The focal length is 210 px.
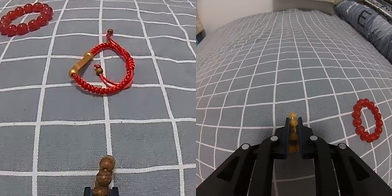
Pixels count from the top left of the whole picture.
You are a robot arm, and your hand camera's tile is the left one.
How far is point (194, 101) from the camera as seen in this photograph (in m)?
0.167

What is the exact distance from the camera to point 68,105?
0.159 m

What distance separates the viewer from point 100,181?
0.116 meters

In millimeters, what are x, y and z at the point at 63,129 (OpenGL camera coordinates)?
(-25, -22, -145)

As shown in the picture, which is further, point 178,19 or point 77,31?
point 178,19

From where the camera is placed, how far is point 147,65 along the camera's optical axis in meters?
0.193

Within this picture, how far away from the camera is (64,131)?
14.5 centimetres

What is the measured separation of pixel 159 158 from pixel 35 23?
200mm

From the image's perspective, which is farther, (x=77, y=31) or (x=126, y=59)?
(x=77, y=31)

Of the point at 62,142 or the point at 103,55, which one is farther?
the point at 103,55

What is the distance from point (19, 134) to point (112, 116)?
0.225ft

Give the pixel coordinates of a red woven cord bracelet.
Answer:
(104, 66)

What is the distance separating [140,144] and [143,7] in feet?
0.730

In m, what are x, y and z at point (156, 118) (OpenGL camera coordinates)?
(0.044, -0.014, -0.154)

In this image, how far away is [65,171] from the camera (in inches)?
4.97

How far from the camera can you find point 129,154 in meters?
0.135

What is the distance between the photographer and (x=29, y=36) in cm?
22.3

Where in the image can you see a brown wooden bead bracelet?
[105,174]

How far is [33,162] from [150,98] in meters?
0.102
